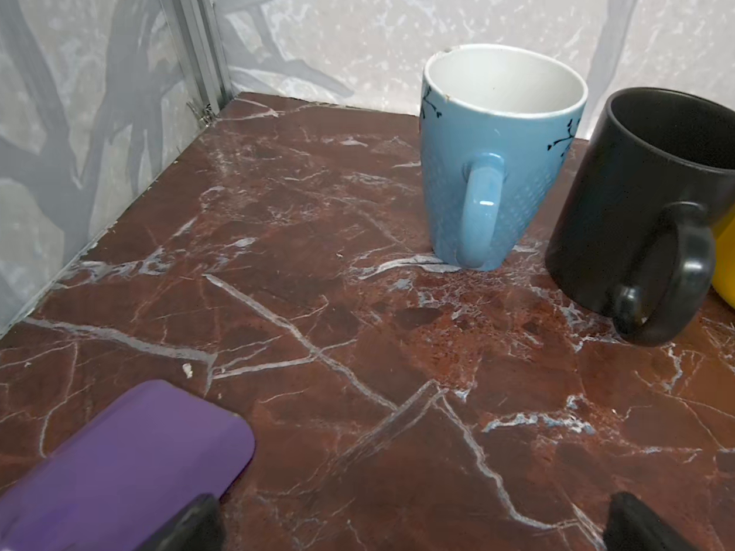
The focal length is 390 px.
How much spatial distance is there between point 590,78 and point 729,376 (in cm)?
29.3

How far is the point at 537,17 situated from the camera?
35.2cm

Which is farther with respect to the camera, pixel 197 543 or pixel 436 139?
pixel 436 139

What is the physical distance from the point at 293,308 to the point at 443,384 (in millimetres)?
95

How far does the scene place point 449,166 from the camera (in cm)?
19.3

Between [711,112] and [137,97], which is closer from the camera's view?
[711,112]

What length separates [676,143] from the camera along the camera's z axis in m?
0.21

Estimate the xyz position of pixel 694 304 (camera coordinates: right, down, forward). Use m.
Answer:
(0.140, 0.012, 0.152)

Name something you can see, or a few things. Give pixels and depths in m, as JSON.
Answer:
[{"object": "blue mug", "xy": [494, 166], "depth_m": 0.169}, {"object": "purple scoop", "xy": [98, 507], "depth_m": 0.148}]

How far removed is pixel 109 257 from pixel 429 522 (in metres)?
0.23

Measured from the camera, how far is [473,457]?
0.17 meters

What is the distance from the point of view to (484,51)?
0.22 meters

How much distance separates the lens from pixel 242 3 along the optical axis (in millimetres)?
404

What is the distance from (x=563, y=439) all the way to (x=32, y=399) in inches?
9.82

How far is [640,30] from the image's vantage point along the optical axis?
337mm

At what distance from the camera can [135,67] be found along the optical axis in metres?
0.37

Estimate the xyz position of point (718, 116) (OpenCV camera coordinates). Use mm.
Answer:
(188, -80, 192)
